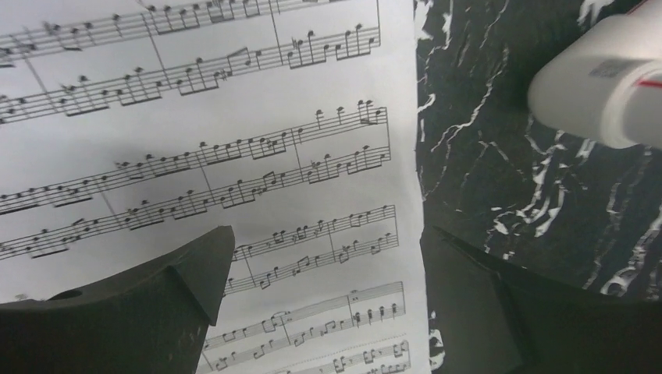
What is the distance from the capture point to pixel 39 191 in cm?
13.1

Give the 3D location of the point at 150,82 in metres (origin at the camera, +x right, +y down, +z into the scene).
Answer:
(-0.067, -0.040, 0.125)

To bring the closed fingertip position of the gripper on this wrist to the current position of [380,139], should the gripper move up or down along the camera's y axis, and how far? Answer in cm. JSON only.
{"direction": "up", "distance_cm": 4.3}

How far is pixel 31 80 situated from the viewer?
0.115m

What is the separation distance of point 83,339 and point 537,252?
0.247 metres

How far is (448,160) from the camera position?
0.574ft

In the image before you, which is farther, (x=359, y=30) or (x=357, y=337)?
(x=357, y=337)

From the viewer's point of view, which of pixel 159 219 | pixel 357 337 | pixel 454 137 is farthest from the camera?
pixel 357 337

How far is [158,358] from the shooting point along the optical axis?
0.278ft

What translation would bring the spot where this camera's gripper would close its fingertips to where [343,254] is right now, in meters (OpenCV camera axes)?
(0.008, 0.016, 0.034)

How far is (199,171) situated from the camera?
14.4cm

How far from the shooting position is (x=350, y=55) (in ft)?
0.456

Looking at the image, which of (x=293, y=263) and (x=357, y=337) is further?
(x=357, y=337)

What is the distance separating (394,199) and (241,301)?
0.097 m

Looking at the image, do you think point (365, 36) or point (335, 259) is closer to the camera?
point (365, 36)

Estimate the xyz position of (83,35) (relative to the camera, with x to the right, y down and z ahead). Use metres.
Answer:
(-0.084, -0.053, 0.113)

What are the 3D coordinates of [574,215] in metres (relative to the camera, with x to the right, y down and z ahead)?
(0.159, 0.016, 0.219)

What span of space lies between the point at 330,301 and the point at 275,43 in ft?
0.459

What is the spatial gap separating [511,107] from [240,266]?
0.159 meters

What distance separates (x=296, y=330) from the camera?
0.653 ft

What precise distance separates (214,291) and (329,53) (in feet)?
0.336

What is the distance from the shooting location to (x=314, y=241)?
0.175 metres

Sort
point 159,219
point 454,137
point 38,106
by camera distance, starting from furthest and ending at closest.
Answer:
1. point 454,137
2. point 159,219
3. point 38,106

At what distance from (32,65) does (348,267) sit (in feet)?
0.520

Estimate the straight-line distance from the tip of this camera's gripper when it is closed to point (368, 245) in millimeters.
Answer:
44

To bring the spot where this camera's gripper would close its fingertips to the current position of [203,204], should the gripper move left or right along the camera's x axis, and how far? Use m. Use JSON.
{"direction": "left", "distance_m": 0.055}

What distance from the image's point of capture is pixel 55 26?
11.1cm
